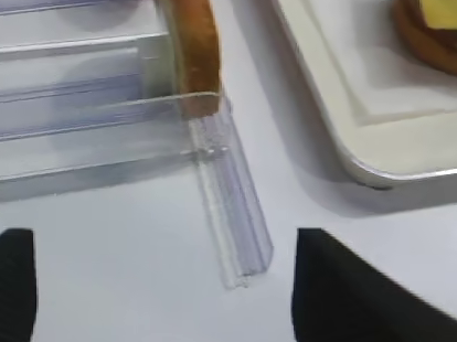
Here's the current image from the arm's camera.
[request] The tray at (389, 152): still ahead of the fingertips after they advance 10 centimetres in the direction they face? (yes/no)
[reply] yes
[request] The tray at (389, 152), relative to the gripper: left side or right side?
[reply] right
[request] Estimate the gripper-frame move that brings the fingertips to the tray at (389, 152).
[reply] 12.9 centimetres right, 4.9 centimetres down, 18.2 centimetres forward
